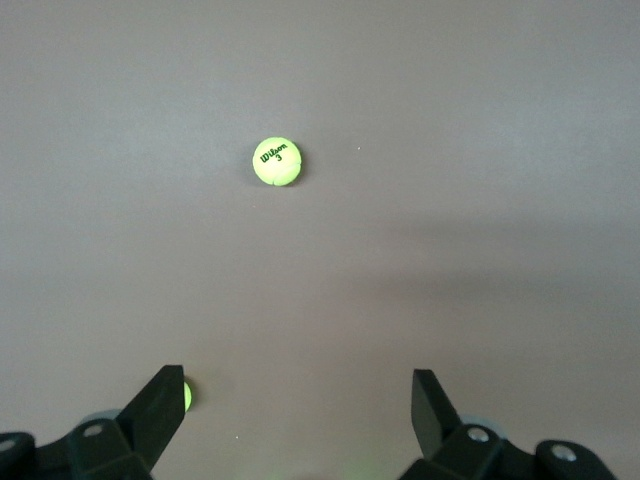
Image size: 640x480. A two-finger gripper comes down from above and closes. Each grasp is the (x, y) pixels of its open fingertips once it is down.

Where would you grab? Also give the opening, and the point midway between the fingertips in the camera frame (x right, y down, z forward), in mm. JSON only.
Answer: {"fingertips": [[269, 190], [287, 132]], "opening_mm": 87, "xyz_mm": [-64, -118, 557]}

